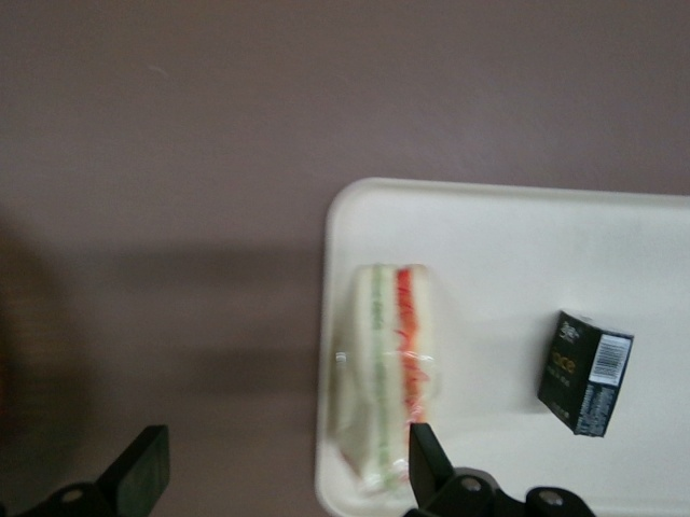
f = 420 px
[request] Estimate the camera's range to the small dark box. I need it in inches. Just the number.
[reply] 10.9
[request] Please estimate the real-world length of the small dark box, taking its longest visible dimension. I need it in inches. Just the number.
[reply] 2.8
